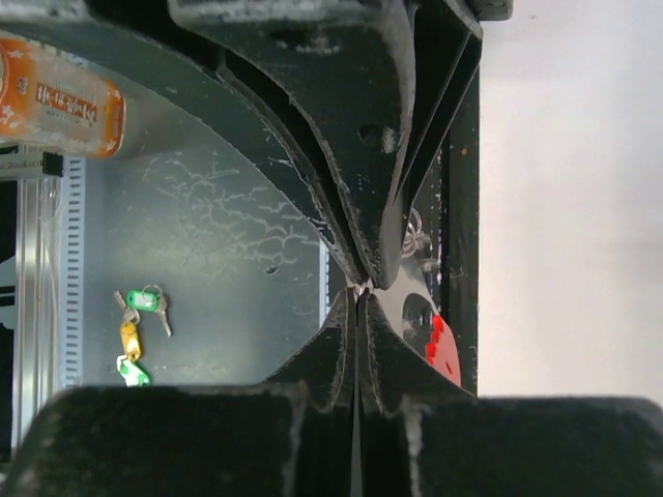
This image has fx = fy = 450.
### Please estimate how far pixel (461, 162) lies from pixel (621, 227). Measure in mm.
156 mm.

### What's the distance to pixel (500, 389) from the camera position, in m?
0.415 m.

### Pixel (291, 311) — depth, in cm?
49.1 cm.

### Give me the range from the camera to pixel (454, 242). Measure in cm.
43.7 cm.

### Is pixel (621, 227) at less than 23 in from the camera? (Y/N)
Y.

